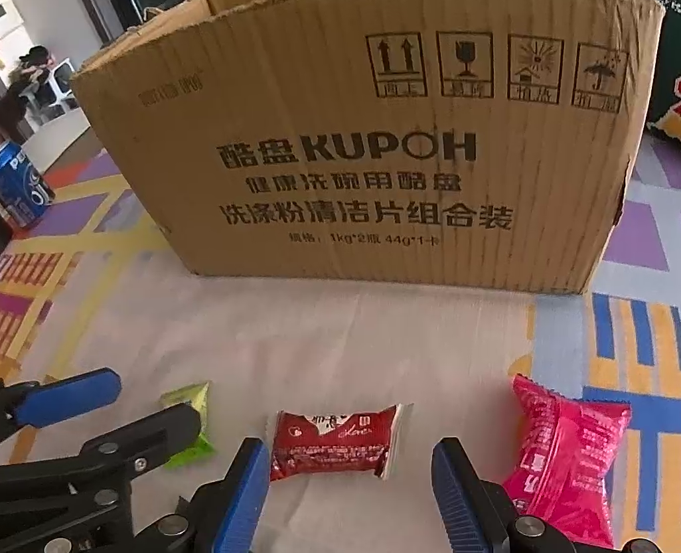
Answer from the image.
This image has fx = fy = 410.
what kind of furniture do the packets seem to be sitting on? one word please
table

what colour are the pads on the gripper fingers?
the gripper pads are blue.

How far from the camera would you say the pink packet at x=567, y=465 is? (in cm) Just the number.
11.1

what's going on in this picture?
a gripper is reaching toward a few small wrapped packets lying in front of a cardboard box with chinese writing on it.

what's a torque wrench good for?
it lets you tighten a bolt or nut to a specific torque.

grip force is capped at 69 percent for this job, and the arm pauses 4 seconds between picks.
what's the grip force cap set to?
the grip force is capped at 69 percent.

